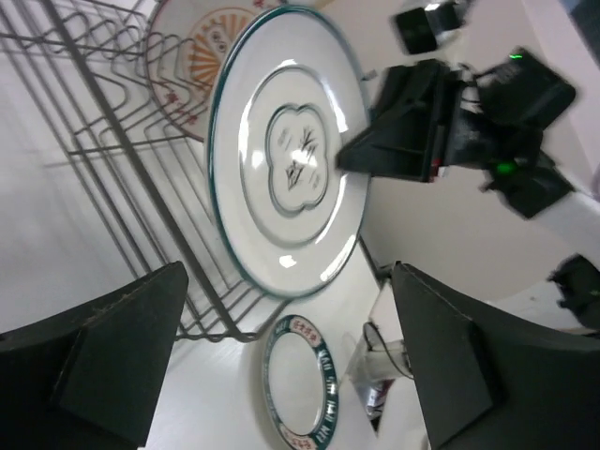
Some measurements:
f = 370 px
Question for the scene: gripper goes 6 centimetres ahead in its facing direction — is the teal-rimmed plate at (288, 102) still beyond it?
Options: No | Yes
Yes

